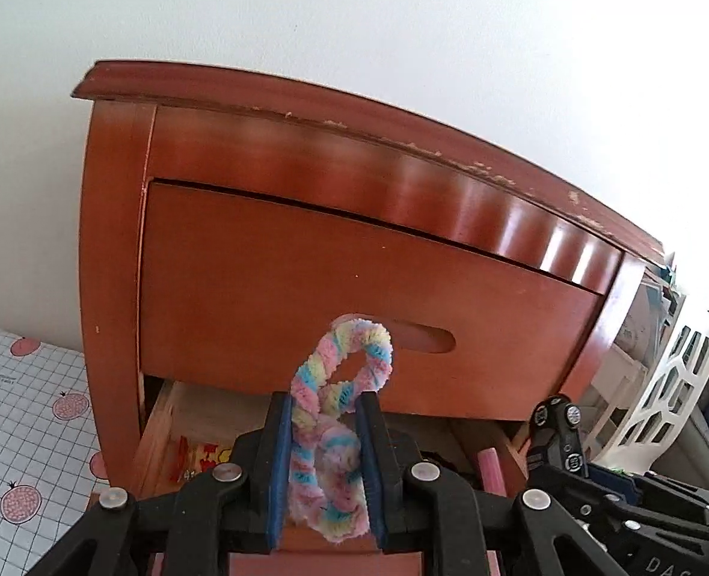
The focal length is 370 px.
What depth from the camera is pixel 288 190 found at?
0.208 m

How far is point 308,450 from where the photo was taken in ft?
0.358

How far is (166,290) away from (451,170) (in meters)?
0.196

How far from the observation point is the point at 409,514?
0.067 m

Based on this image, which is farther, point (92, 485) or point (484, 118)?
point (484, 118)

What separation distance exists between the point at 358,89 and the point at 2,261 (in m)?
0.774

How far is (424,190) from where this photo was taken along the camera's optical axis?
0.721 ft

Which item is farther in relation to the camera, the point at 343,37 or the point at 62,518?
the point at 343,37

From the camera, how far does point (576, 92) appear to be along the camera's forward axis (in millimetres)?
563

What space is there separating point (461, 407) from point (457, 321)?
8.2cm

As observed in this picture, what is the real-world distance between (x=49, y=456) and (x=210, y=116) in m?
0.539

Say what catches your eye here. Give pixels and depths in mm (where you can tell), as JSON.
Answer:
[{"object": "pastel pipe cleaner", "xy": [306, 441], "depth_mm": 109}, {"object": "white wall", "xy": [382, 3]}]

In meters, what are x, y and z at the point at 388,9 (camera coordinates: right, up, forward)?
(0.067, 0.439, 0.464)

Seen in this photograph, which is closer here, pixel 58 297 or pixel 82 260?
pixel 82 260

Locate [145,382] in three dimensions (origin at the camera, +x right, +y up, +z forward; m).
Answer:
(-0.164, -0.074, 0.253)

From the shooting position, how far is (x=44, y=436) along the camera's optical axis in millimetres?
391

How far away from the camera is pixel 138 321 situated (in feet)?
0.716

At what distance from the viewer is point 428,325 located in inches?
10.19
